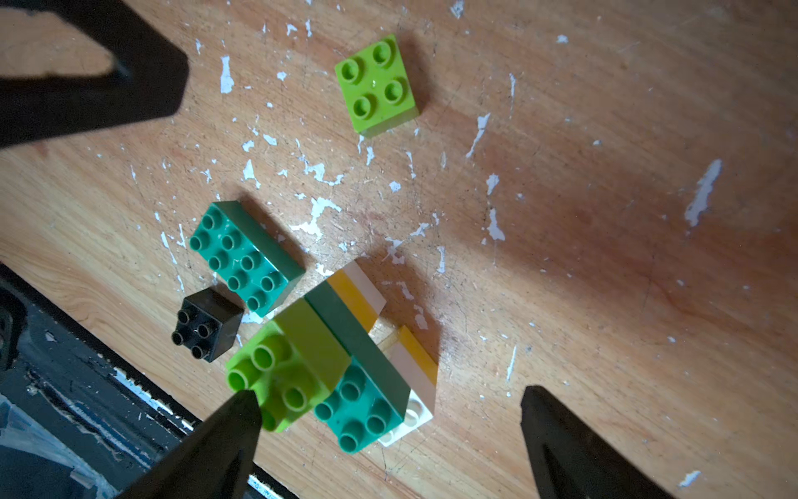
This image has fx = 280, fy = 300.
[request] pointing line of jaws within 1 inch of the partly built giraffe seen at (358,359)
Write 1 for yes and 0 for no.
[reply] 1
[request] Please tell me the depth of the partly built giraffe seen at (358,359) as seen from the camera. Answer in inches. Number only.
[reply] 4.6
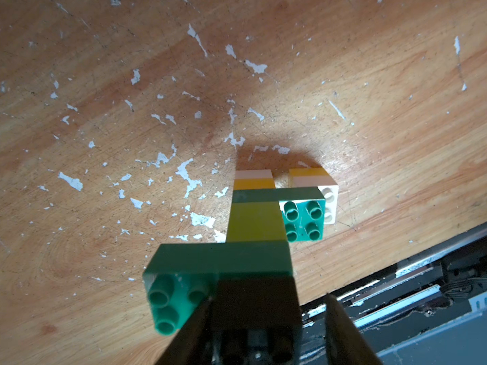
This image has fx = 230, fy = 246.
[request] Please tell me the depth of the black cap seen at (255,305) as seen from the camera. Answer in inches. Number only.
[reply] 3.2
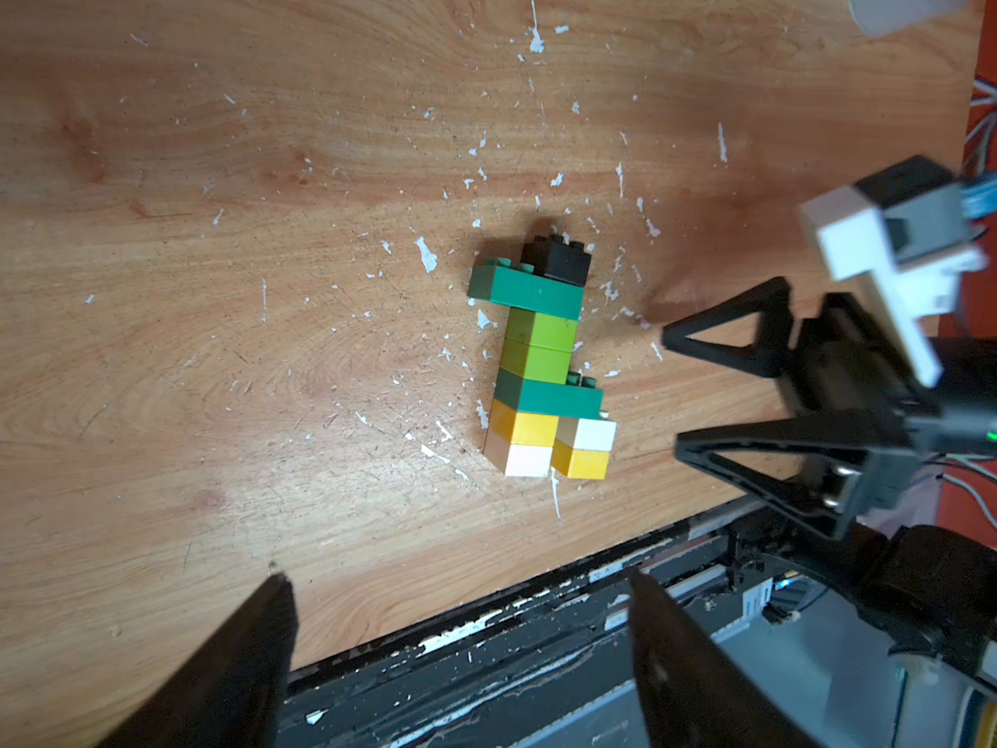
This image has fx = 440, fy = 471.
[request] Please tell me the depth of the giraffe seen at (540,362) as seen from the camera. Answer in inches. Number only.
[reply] 10.6
